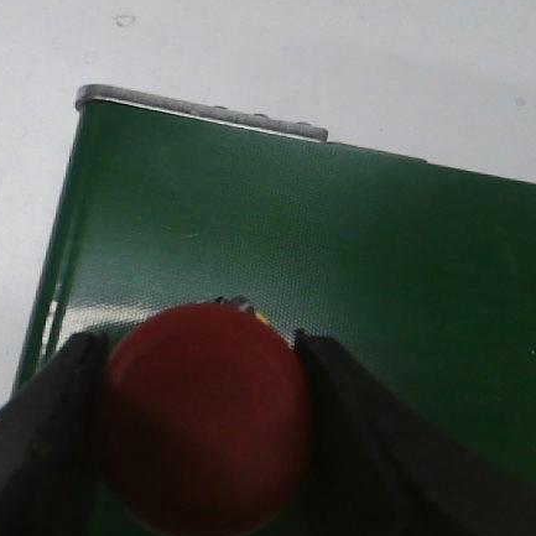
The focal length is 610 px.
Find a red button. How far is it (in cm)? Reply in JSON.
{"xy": [208, 426], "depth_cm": 10.4}
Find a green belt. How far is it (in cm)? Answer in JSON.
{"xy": [399, 289], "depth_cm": 18.6}
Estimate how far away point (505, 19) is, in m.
0.28
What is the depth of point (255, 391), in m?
0.11
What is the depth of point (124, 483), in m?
0.10
